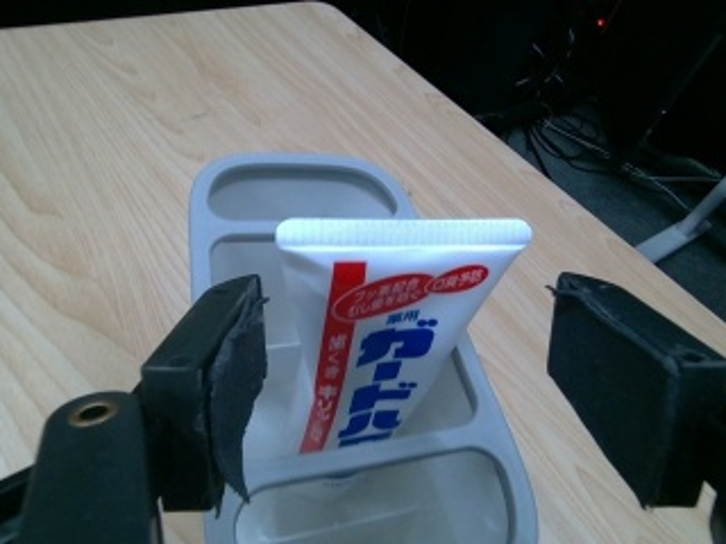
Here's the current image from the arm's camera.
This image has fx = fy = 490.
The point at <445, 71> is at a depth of 1.47 meters.
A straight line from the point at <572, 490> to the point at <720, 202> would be 1.52 meters long.
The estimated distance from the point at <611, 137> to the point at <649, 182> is 0.21 meters.
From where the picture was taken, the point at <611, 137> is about 1.76 meters away.
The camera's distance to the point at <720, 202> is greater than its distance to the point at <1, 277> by 1.15 meters.
